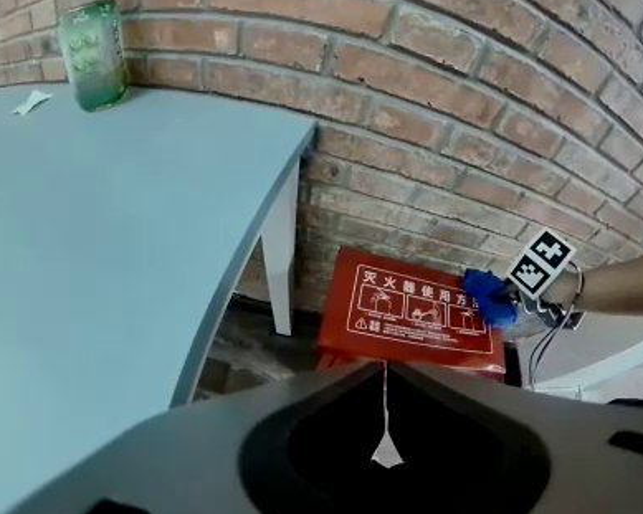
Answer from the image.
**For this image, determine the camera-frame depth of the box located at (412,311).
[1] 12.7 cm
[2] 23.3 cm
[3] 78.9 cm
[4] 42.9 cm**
[4] 42.9 cm

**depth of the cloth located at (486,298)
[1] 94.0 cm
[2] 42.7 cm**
[2] 42.7 cm

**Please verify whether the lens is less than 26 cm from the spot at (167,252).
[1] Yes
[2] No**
[1] Yes

